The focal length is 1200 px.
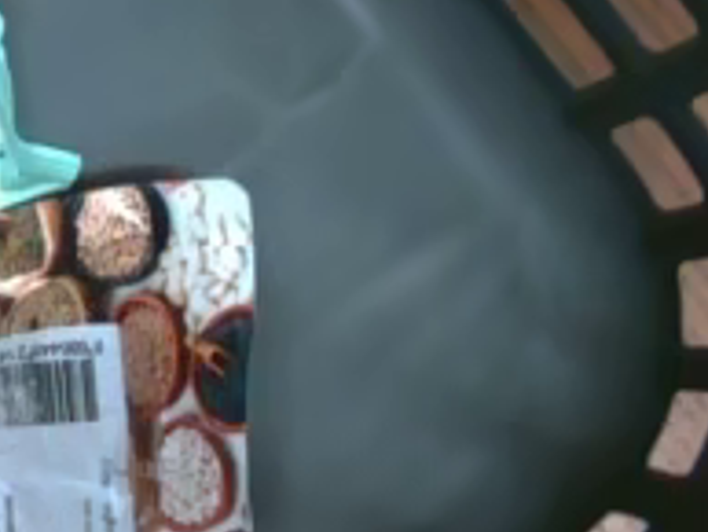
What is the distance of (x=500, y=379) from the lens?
0.26 metres

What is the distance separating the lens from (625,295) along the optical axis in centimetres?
26.0

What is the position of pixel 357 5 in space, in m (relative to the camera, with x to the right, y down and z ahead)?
(-0.001, -0.052, 0.254)

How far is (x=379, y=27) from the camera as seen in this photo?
255mm

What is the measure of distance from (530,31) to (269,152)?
0.05 meters

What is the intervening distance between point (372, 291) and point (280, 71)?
0.05 m

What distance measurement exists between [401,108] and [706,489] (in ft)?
0.30

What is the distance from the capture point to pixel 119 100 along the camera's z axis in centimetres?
24.0

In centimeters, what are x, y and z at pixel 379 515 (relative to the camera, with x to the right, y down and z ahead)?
(0.5, 5.1, 24.9)

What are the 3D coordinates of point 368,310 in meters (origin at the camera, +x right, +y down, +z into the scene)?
(0.002, 0.009, 0.252)

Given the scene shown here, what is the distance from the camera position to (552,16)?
235 mm

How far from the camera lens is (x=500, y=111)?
25.7 cm

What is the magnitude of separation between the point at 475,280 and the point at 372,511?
0.170 ft

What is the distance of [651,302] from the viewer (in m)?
0.26

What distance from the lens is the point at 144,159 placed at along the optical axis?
0.24 m

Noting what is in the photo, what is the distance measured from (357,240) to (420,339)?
2.4 centimetres

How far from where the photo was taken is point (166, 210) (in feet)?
0.74

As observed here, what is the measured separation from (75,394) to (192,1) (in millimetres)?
85
